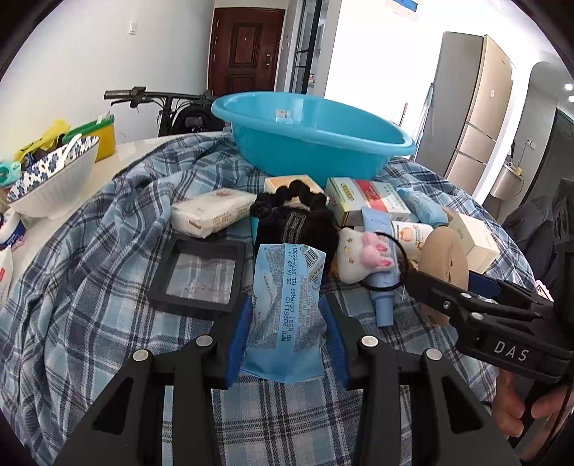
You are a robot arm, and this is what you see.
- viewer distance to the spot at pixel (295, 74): 2286 mm.
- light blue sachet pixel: (287, 308)
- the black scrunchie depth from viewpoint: 165 mm.
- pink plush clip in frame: True.
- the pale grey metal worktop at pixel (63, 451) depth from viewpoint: Not visible.
